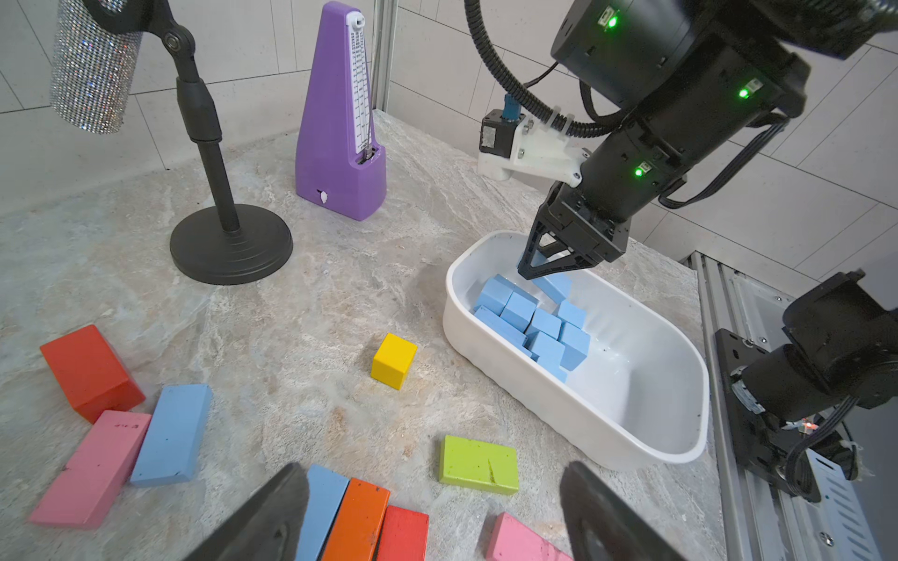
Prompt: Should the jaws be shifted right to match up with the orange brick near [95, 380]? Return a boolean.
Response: false

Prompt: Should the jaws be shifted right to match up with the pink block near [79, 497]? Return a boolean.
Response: false

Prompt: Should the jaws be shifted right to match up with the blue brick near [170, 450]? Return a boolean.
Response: false

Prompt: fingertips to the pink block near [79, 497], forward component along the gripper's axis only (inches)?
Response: 1.8 inches

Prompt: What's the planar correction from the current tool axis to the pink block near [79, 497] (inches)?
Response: left 7.9 inches, down 3.5 inches

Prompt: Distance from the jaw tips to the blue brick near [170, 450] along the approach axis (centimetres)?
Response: 7.4 centimetres

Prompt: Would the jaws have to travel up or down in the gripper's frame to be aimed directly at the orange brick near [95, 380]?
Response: down

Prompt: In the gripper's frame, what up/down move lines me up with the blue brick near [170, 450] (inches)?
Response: down 3.4 inches

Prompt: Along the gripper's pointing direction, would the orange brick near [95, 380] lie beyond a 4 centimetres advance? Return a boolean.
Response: true

